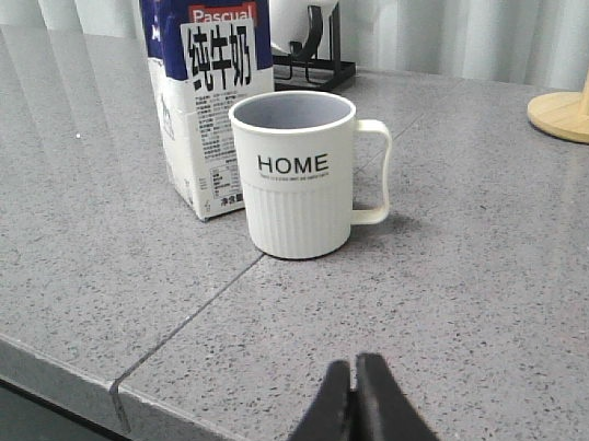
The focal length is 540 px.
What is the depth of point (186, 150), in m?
0.39
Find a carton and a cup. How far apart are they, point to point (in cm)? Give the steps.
Carton: pixel (208, 46), depth ~ 35.6 cm
Cup: pixel (292, 136), depth ~ 32.4 cm
Gap across the image ~ 8.8 cm
Depth gap = 35.6 - 32.4 = 3.2 cm
Total distance = sqrt(gap across the image**2 + depth gap**2) = sqrt(8.8**2 + 3.2**2) = 9.4 cm
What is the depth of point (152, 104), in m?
0.66
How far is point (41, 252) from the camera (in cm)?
39.1
